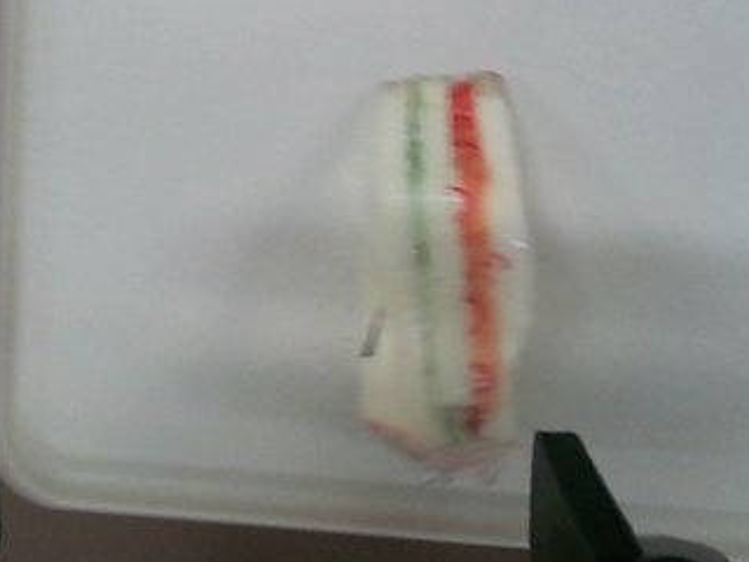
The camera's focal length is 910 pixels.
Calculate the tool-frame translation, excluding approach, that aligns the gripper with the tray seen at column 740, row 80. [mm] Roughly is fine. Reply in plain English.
The planar move that aligns the end effector with the tray is 173 millimeters right and 47 millimeters up.
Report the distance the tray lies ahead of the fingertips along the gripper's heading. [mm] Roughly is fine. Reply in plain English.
Looking down the gripper's axis, the fingertips are behind the tray by 207 millimeters.
